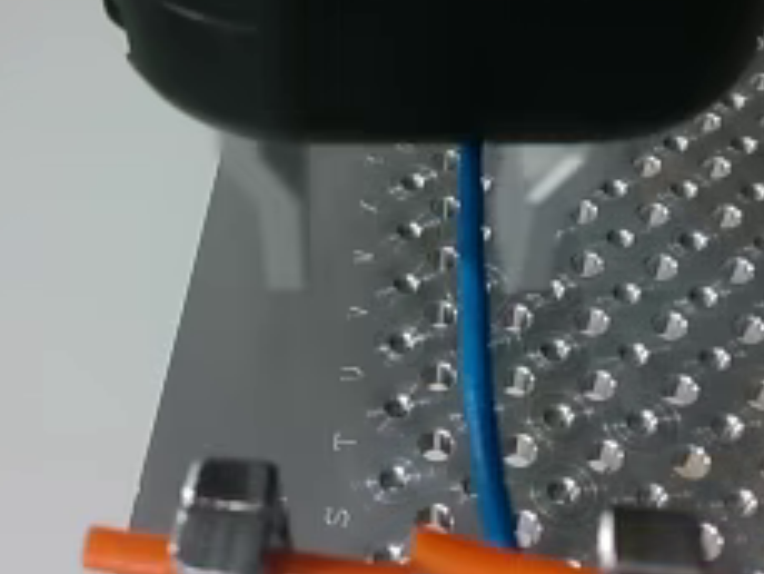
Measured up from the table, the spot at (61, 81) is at 0.0 cm.
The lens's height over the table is 23.2 cm.
